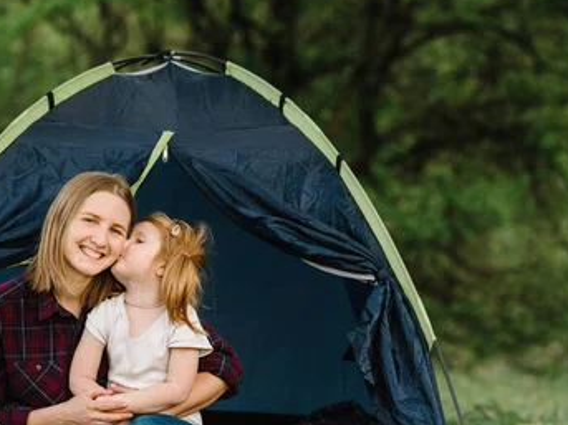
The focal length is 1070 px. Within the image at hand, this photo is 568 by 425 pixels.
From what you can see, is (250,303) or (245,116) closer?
(245,116)

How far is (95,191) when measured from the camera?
13.0 ft

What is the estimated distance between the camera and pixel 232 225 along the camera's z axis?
17.9 feet

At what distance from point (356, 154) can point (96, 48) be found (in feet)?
11.1

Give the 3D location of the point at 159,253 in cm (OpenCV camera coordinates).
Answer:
(-46, 15, 397)

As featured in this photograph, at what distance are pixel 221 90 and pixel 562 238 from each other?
310 inches

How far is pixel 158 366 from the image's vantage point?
3879 mm

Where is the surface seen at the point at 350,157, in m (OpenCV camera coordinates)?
(0.71, -0.59, 11.49)

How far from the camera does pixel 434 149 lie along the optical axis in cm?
1161

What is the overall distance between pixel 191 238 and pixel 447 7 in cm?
684

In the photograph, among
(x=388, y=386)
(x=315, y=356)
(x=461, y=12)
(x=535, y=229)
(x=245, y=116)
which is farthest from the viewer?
(x=535, y=229)

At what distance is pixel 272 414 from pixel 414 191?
5566 mm

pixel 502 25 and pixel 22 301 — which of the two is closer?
pixel 22 301

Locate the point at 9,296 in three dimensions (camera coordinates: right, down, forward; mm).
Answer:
(-1022, 314, 3934)

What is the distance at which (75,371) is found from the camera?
383 centimetres

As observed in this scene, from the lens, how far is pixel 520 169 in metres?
11.2

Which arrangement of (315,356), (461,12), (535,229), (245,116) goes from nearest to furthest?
1. (245,116)
2. (315,356)
3. (461,12)
4. (535,229)

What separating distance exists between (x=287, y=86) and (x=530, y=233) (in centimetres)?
335

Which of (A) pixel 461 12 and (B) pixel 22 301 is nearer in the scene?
(B) pixel 22 301

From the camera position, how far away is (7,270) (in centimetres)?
508

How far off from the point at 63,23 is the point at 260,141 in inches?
360

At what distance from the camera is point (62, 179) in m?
4.16

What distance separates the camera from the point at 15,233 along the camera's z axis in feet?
13.0
